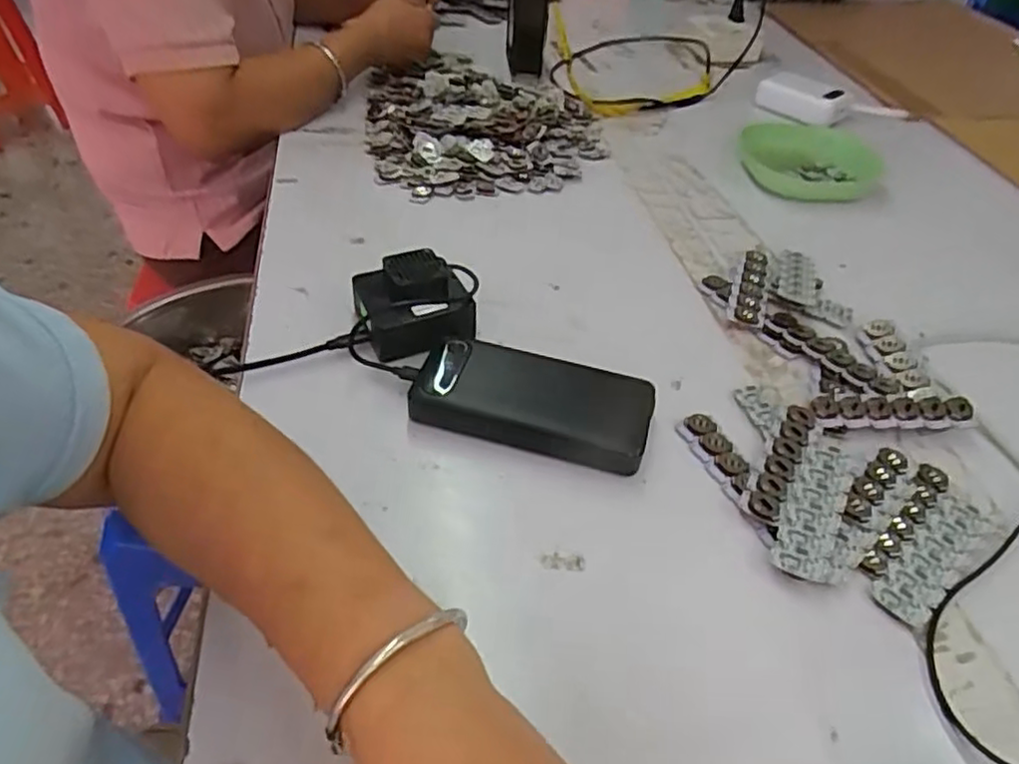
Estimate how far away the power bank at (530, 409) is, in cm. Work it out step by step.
Edge pixels: (414, 378), (648, 436)
True span ≈ 16.2 cm
Apparent span = √((648 - 414)² + (436 - 378)²) = 241 px
Focal length ≈ 680 px
Depth = focal length × true span / apparent span = 680 × 16.2 / 241 = 45.7 cm
